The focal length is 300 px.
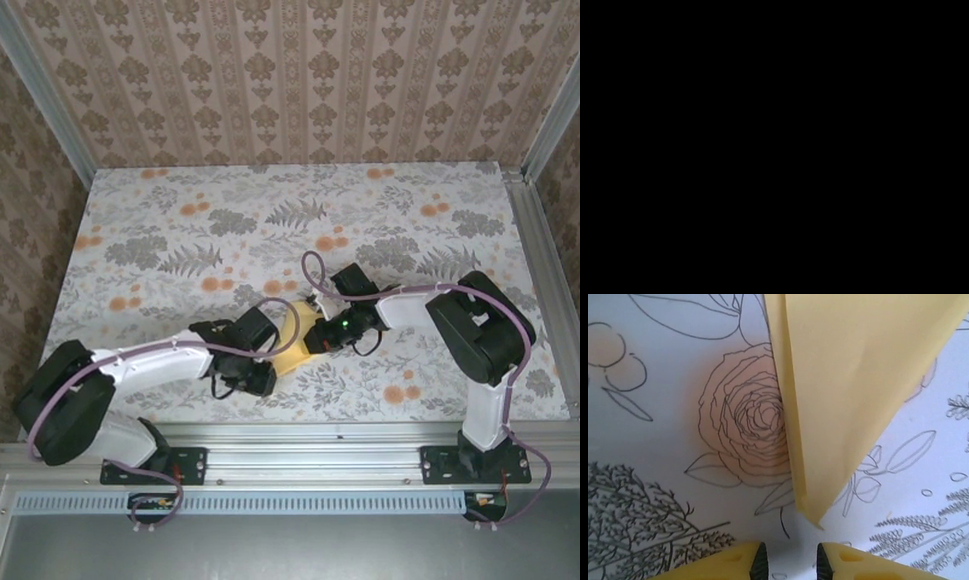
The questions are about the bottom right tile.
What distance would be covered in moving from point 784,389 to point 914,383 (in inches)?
1.59

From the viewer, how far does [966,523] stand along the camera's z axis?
112mm

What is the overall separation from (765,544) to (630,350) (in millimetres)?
68

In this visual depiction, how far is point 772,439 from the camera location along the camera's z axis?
8.7cm

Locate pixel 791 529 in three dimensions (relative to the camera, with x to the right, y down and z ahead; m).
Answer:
(0.004, 0.030, 0.097)

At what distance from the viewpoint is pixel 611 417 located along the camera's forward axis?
0.077 meters

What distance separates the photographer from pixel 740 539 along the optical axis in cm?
9.4

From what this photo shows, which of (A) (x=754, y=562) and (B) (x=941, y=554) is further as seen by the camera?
(B) (x=941, y=554)

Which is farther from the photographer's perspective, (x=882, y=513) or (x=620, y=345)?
(x=882, y=513)

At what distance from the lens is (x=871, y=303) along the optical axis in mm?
81

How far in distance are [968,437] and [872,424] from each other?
0.039m

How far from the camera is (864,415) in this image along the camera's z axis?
8.9cm

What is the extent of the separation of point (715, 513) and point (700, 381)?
0.039 meters

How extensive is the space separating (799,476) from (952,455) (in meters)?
0.056

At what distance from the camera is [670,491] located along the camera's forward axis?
0.085 metres

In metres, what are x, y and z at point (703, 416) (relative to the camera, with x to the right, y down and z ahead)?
(-0.020, -0.005, 0.082)

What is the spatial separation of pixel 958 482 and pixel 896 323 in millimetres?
62

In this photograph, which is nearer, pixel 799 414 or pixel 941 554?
pixel 799 414

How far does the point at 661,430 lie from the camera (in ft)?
0.263

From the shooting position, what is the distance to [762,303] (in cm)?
7.7

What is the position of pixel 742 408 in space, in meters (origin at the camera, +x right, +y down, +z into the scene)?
(-0.010, -0.008, 0.083)
